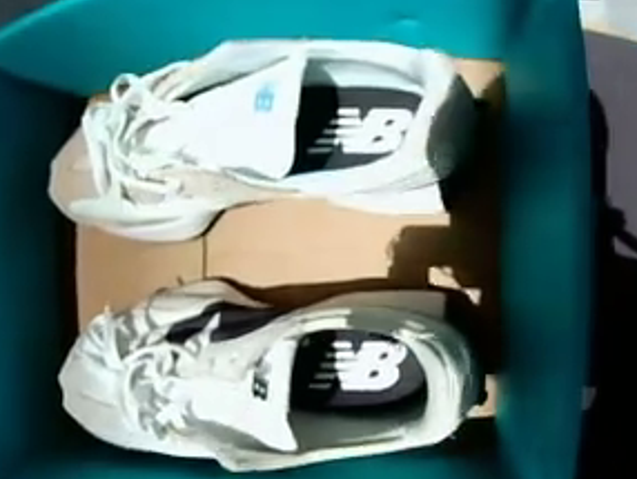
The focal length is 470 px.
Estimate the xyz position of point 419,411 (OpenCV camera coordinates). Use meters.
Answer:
(0.056, 0.096, 0.247)

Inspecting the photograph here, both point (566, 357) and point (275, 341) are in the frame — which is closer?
point (566, 357)

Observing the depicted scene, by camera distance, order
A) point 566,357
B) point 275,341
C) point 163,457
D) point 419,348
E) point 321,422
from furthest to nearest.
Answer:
point 163,457, point 321,422, point 275,341, point 419,348, point 566,357

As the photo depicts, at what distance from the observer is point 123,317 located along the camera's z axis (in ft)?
0.959

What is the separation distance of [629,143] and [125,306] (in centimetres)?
40.2

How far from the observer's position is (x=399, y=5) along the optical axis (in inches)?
9.87

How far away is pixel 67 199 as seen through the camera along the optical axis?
291 mm

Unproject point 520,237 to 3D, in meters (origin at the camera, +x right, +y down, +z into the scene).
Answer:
(0.114, -0.004, 0.252)

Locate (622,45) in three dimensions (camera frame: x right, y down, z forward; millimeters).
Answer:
(228, -175, 303)

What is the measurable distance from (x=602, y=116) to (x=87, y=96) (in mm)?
413

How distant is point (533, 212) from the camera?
224 mm

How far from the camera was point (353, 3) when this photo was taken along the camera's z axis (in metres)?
0.251

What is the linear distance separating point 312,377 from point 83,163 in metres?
0.204

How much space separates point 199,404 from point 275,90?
0.164 metres

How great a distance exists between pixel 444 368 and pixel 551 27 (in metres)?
0.170

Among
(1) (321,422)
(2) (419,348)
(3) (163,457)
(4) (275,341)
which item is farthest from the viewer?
(3) (163,457)

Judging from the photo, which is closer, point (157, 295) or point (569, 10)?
point (569, 10)

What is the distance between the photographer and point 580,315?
162mm

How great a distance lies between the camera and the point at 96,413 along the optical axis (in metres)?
0.277

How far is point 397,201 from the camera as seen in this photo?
0.299 metres

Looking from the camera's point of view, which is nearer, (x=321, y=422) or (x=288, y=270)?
(x=321, y=422)

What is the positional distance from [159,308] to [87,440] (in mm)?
154

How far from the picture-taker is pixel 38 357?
0.325 meters
